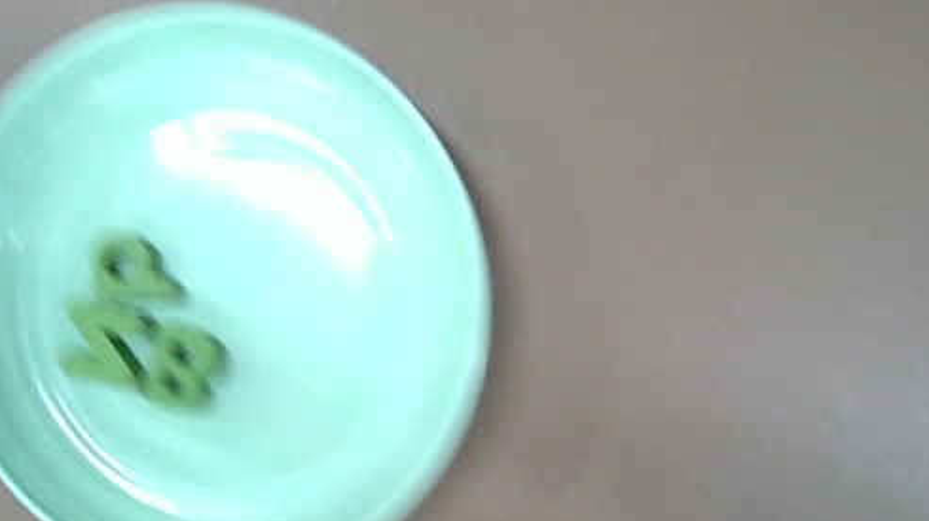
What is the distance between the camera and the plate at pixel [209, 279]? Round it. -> Roughly 0.27 meters.
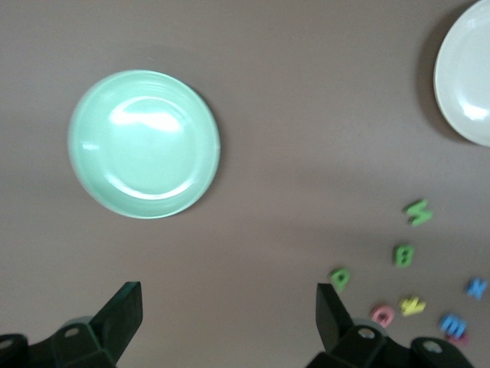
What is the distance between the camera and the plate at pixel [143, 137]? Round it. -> Roughly 0.42 meters.
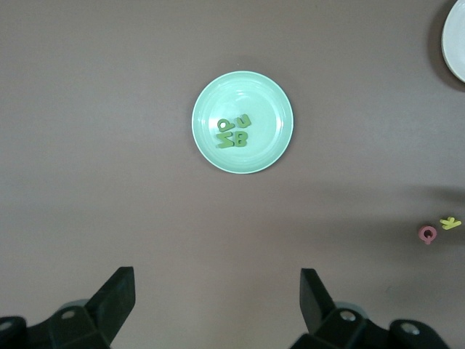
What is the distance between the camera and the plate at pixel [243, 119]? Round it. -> Roughly 0.57 meters.
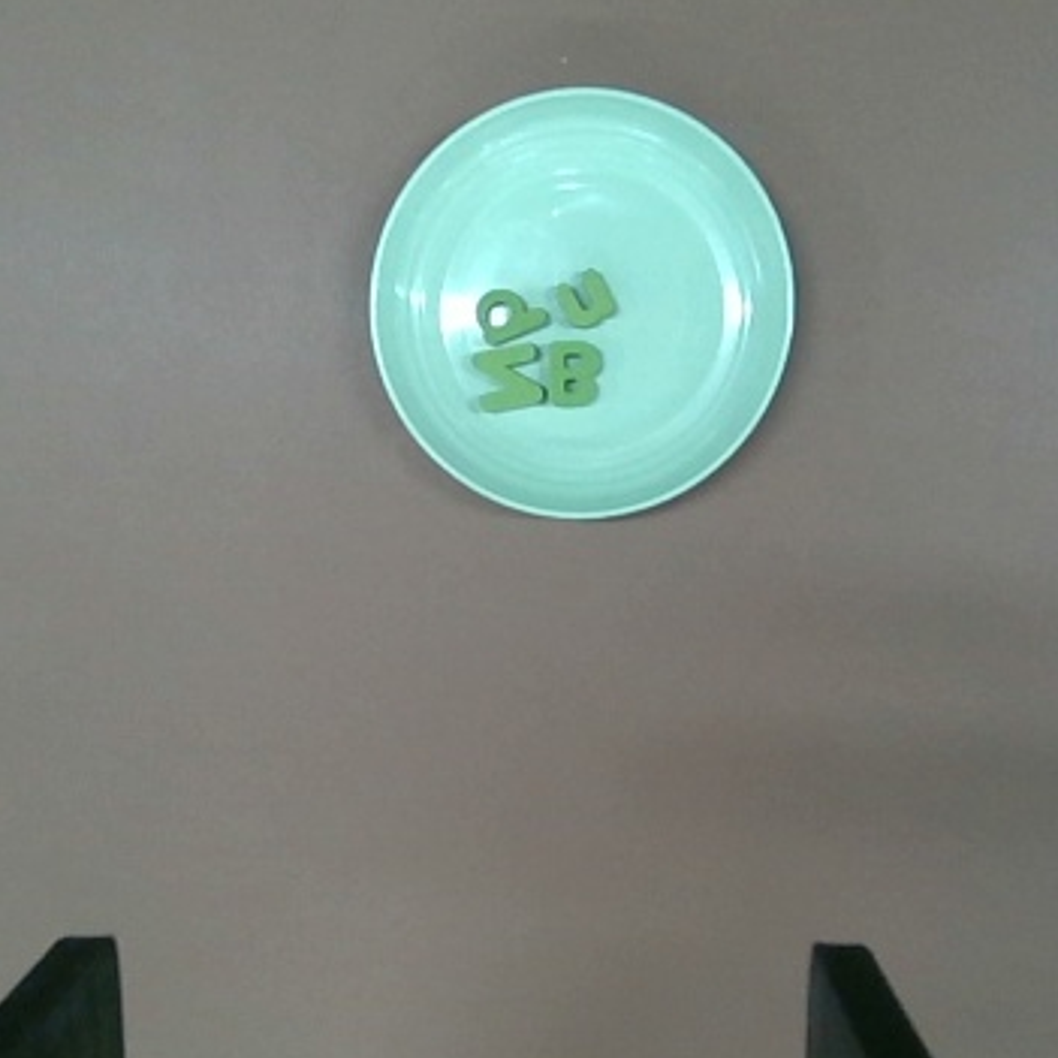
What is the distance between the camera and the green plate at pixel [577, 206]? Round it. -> Roughly 0.56 meters.
